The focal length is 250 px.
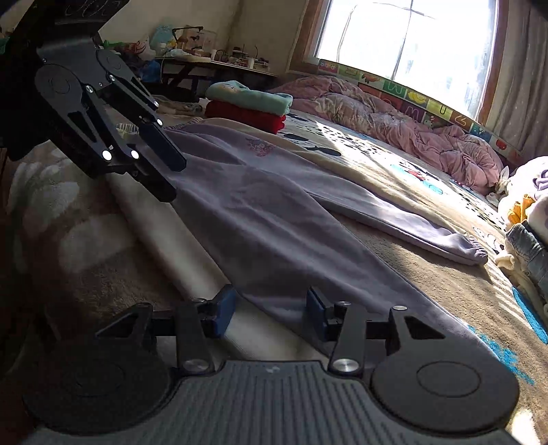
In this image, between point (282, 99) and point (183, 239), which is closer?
point (183, 239)

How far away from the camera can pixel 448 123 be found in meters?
1.26

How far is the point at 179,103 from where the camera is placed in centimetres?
59.2

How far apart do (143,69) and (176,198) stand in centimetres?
143.0

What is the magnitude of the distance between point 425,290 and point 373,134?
1.34 metres

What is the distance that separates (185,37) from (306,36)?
959mm

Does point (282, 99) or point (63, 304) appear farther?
point (282, 99)

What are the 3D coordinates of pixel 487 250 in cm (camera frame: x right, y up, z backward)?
(35.2, -3.0, -30.3)

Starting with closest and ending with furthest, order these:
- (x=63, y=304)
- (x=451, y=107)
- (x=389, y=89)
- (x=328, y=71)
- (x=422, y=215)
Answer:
(x=63, y=304) → (x=422, y=215) → (x=451, y=107) → (x=389, y=89) → (x=328, y=71)

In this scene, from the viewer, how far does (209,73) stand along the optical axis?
6.423 ft

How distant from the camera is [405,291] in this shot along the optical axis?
0.16 metres

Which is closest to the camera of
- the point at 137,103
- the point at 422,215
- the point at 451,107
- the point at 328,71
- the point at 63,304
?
the point at 63,304

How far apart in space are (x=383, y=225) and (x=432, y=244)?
0.07 m

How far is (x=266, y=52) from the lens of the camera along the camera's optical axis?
179.4cm

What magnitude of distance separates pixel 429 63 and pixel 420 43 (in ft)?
0.56

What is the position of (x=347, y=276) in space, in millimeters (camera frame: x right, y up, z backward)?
(52, -31, -168)

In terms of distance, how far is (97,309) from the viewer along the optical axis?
0.13 metres

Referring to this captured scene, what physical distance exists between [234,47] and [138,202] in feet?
7.83

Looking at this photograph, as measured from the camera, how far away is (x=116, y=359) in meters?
0.05

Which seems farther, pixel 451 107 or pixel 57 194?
pixel 451 107

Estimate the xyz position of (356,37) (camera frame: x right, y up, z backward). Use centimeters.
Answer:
(64.9, 149.0, -145.5)

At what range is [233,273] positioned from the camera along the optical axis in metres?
0.16

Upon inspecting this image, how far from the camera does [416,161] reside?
0.80 m
